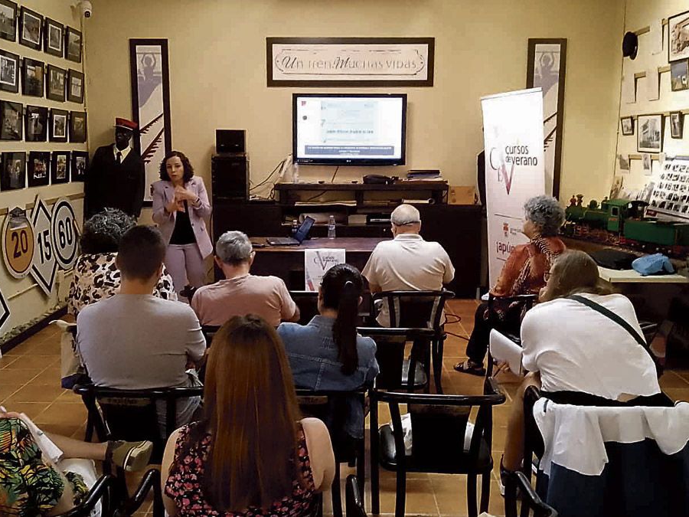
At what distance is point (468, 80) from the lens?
706cm

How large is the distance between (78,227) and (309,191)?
225cm

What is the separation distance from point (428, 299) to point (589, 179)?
13.1 ft

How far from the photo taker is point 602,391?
2.53m

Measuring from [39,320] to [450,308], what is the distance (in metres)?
3.63

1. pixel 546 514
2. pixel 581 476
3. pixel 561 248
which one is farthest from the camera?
pixel 561 248

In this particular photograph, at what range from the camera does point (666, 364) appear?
5052 millimetres

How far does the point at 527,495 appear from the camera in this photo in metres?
1.89

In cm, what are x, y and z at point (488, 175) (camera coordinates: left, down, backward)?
(-129, -75, -638)

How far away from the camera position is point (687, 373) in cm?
495

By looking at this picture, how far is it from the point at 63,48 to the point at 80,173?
1147mm

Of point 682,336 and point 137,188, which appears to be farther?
point 137,188

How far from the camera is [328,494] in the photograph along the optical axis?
323cm

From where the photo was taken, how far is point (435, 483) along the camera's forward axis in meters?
3.31

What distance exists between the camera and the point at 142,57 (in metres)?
6.95

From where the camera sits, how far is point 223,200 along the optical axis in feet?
22.4

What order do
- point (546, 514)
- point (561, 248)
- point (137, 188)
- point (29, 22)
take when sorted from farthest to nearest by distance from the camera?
point (137, 188), point (29, 22), point (561, 248), point (546, 514)

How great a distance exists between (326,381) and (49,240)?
414 centimetres

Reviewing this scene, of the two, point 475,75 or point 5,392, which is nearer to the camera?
point 5,392

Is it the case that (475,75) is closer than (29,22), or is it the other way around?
(29,22)

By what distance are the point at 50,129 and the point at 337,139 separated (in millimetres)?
2670

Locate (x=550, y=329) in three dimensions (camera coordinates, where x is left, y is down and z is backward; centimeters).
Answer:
(-76, 26, -264)

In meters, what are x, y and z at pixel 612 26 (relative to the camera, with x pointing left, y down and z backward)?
(-2.62, -2.27, -6.98)
